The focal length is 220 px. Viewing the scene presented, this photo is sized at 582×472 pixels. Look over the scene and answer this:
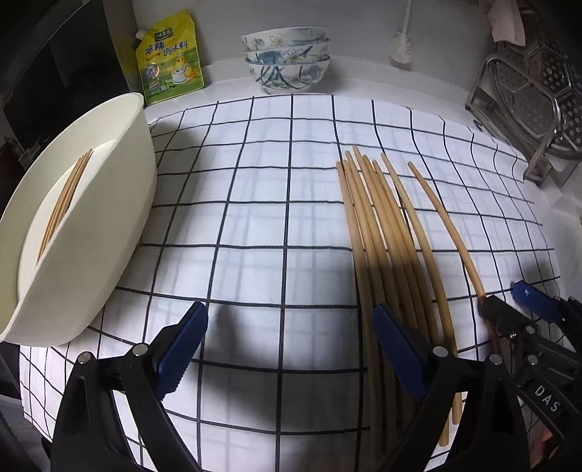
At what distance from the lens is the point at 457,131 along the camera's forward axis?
19.7cm

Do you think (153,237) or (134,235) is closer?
(134,235)

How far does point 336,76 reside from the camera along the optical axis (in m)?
0.311

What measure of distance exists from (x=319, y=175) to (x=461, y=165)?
184 mm

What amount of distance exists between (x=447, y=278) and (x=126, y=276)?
0.803 ft

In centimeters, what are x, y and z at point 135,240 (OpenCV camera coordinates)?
(-11.6, -0.2, 13.8)

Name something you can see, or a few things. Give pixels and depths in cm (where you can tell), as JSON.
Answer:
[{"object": "cream tub", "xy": [91, 236]}, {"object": "yellow pouch", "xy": [167, 58]}, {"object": "black-and-white checked cloth", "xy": [255, 218], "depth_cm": 16.0}, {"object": "single chopstick", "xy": [447, 225], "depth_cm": 15.6}]

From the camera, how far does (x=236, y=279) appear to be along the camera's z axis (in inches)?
5.45

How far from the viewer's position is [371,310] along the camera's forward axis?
126 mm

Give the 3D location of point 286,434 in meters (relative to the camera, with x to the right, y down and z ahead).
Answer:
(-0.002, 0.107, 0.091)

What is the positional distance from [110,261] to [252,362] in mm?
112

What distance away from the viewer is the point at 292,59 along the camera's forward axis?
0.196 m

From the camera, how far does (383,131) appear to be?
212 millimetres

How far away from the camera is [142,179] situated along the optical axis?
134 mm

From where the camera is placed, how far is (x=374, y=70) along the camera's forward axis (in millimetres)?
293

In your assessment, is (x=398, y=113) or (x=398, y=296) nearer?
(x=398, y=296)

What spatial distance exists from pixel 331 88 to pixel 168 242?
1.045ft

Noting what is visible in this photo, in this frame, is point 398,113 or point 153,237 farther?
point 398,113
